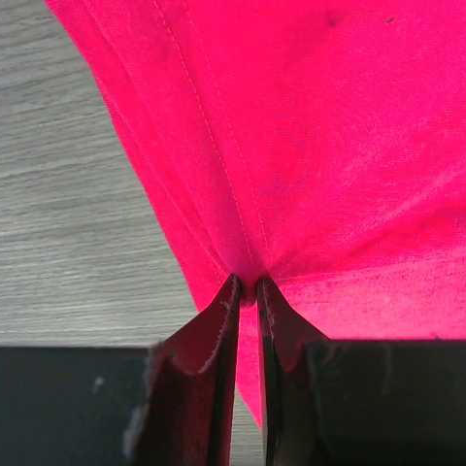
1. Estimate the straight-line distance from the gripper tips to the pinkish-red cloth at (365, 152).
6cm
